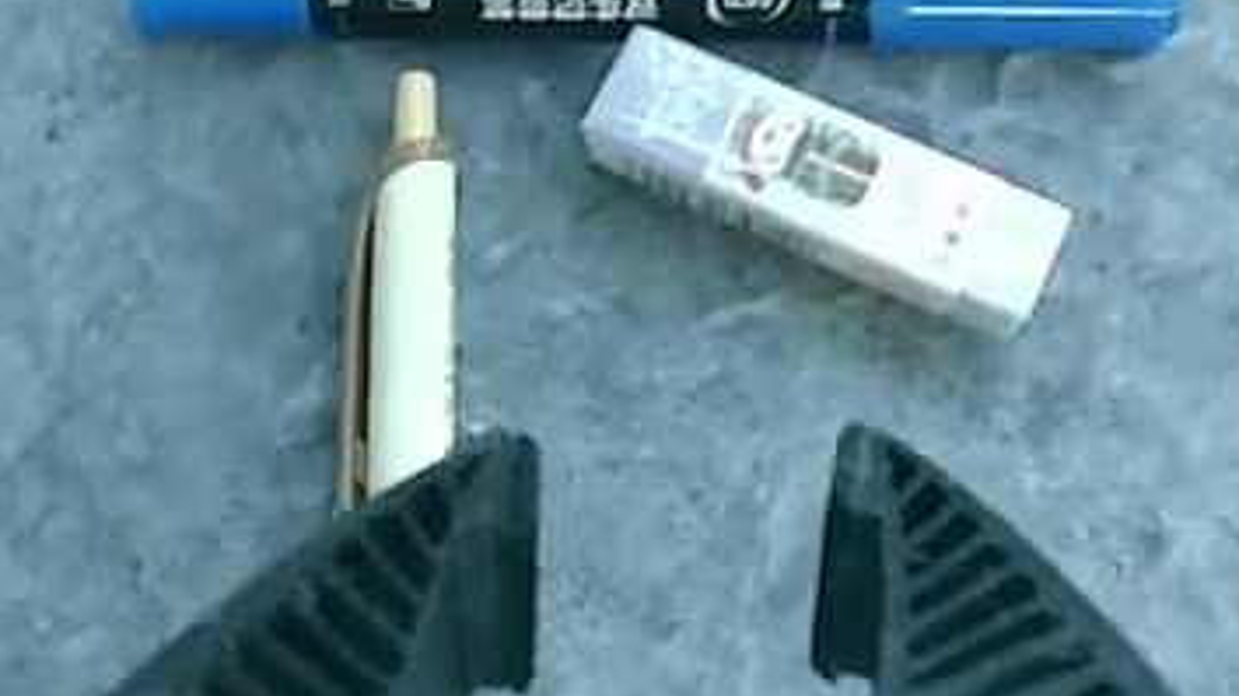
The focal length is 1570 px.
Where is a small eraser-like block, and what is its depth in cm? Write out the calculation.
Pixel: (694, 124)
Edge pixels: (602, 88), (1045, 279)
Apparent size = √((1045 − 602)² + (279 − 88)²) = 482 px
True size ≈ 6.0 cm
Depth = focal length × true size ÷ apparent size = 1570 × 6.0 ÷ 482 = 19.5 cm
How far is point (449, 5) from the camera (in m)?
0.21
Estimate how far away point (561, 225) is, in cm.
21.3
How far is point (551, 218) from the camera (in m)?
0.21
